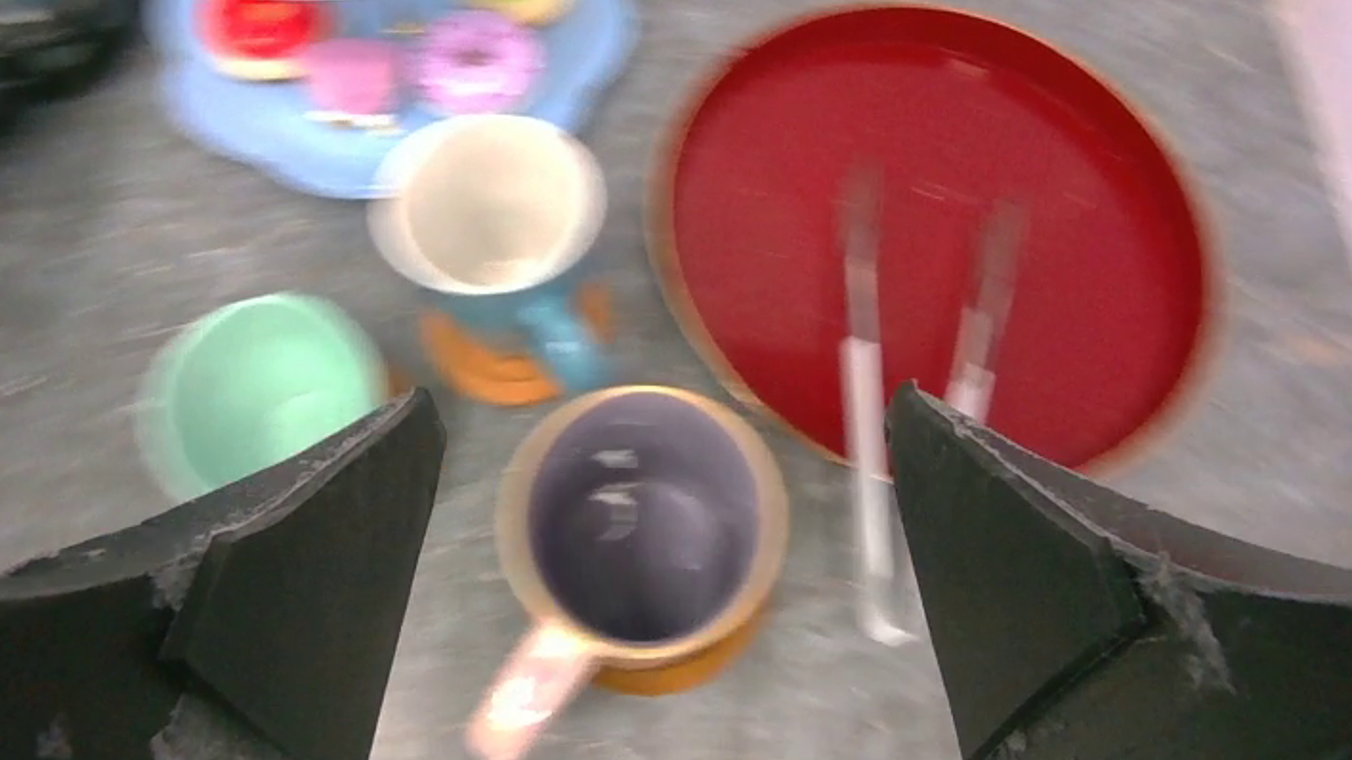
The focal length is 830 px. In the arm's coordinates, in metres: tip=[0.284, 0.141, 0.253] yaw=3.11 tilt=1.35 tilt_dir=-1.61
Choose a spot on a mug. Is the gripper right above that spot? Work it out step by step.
Mug: pixel (644, 495)
Going straight down, the gripper lands at: (643, 571)
Offset right in the picture: about 0.000 m
Offset up in the picture: about 0.027 m
Picture right, in the arm's axes = (cos(yaw), sin(yaw)) = (cos(3.11), sin(3.11)) = (-1.000, 0.032)
Picture up, in the arm's axes = (-sin(yaw), cos(yaw)) = (-0.032, -1.000)
Move = offset right * picture right + offset up * picture up = 0.000 * (-1.000, 0.032) + 0.027 * (-0.032, -1.000) = (-0.001, -0.027) m
Target = tip + move = (0.284, 0.141) + (-0.001, -0.027) = (0.283, 0.114) m
Length of the move = sqrt((-0.001)^2 + (-0.027)^2) = 0.027 m
Lined up (within 0.02 m)? 0.027 >= 0.02, so no
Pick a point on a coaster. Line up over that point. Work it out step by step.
Coaster: pixel (499, 379)
Going straight down, the gripper lands at: (643, 571)
Offset right in the picture: about -0.070 m
Offset up in the picture: about 0.099 m
Picture right, in the arm's axes = (cos(yaw), sin(yaw)) = (cos(3.11), sin(3.11)) = (-1.000, 0.032)
Picture up, in the arm's axes = (-sin(yaw), cos(yaw)) = (-0.032, -1.000)
Move = offset right * picture right + offset up * picture up = -0.070 * (-1.000, 0.032) + 0.099 * (-0.032, -1.000) = (0.067, -0.101) m
Target = tip + move = (0.284, 0.141) + (0.067, -0.101) = (0.351, 0.040) m
Length of the move = sqrt(0.067^2 + (-0.101)^2) = 0.121 m
Already lined up (within 0.02 m)? 0.121 >= 0.02, so no
